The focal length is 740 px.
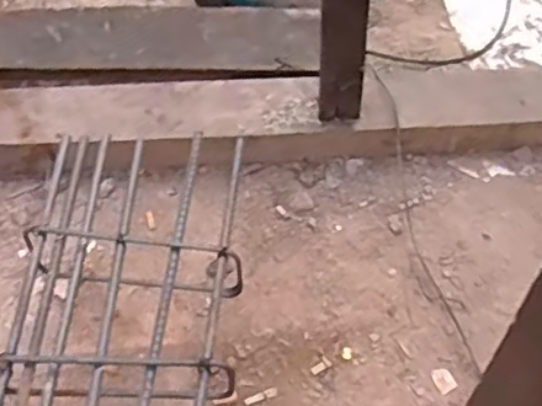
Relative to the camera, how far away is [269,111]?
1158 mm

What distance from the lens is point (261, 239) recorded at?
44.09 inches

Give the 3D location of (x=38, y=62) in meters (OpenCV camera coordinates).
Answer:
(-0.389, -0.236, 1.238)

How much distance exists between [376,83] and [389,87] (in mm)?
23

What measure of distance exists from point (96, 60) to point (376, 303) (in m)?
0.612

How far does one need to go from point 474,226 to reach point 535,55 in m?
0.434

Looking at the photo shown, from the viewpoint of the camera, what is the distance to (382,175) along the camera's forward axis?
3.859 feet

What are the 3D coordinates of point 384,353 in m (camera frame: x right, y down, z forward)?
(0.156, 0.207, 1.002)

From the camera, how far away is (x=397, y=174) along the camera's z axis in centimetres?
117.3

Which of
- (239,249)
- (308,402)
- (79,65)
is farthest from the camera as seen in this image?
(79,65)

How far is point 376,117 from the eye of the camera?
3.770ft

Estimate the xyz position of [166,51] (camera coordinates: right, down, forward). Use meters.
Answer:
(-0.174, -0.254, 1.240)

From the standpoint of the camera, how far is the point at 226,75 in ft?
4.018

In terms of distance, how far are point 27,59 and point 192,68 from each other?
0.919ft

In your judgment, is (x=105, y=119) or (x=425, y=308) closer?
(x=425, y=308)

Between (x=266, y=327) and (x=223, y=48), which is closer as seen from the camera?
(x=266, y=327)

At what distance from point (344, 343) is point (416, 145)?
35.8cm

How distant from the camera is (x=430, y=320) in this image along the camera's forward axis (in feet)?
3.384

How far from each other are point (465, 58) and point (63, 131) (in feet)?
2.342

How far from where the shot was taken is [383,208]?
114.0 cm

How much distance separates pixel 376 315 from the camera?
3.408ft

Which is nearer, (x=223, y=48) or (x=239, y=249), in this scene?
(x=239, y=249)

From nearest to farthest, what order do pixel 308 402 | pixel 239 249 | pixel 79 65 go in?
pixel 308 402
pixel 239 249
pixel 79 65
